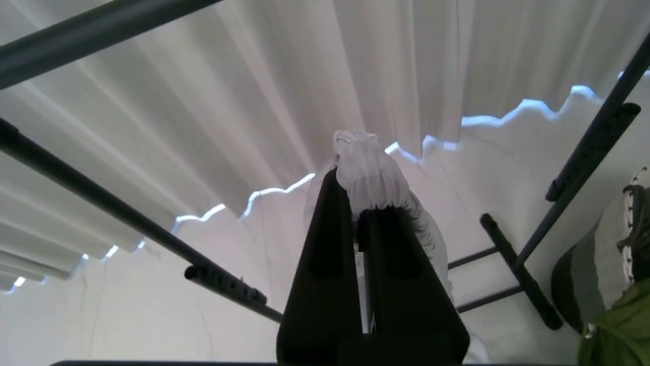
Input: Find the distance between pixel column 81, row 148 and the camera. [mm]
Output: Approximately 1097 millimetres.
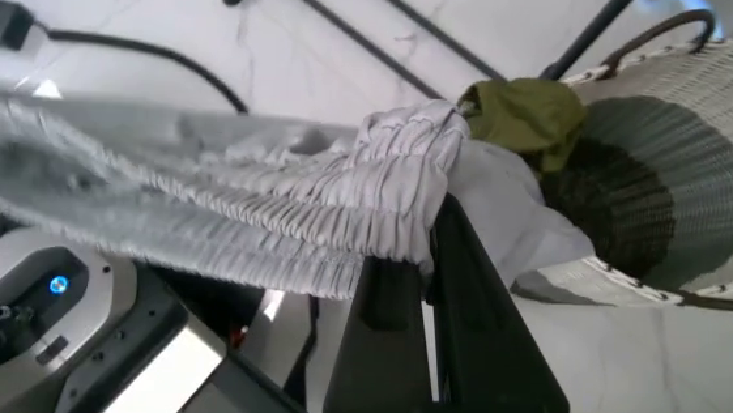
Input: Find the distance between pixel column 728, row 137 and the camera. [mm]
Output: Approximately 627 millimetres.
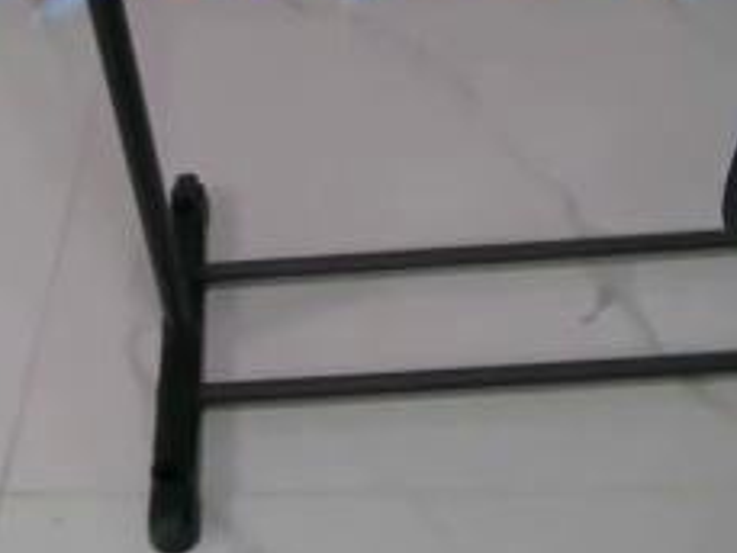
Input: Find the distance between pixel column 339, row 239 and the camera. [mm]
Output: Approximately 1058 millimetres.
